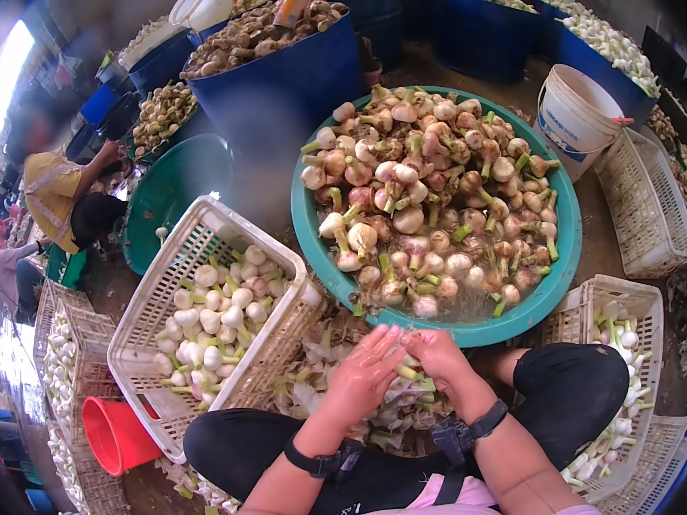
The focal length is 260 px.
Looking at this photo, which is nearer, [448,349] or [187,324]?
[448,349]

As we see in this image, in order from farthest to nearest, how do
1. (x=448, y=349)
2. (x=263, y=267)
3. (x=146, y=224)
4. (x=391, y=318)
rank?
(x=146, y=224) → (x=263, y=267) → (x=391, y=318) → (x=448, y=349)

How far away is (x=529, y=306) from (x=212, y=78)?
35.83 inches

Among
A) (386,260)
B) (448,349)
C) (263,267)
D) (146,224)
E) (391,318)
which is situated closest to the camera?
(448,349)

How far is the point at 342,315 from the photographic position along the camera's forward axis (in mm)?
663

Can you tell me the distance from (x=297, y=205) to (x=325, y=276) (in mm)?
181

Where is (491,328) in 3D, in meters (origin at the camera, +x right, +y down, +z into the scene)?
(0.282, 0.135, 0.432)

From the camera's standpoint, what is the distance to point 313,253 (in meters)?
0.543

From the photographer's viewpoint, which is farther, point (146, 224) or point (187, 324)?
point (146, 224)

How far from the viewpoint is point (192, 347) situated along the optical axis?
0.538 metres

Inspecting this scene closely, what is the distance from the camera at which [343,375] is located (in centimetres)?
30.9

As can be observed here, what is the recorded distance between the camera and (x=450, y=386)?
0.301 meters

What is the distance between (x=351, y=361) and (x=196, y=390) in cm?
55.6

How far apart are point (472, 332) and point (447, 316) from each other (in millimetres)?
76

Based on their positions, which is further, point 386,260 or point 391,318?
point 386,260

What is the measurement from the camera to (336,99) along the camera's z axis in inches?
24.87

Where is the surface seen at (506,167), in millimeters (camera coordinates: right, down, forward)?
(389, -216, 518)

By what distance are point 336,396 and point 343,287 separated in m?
0.240

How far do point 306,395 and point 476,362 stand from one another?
0.415 metres

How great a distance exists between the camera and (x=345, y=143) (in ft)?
1.925

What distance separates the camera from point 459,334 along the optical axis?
1.454ft

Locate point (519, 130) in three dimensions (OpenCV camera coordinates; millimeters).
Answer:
(527, -384, 595)

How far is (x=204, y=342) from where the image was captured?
57.8 centimetres
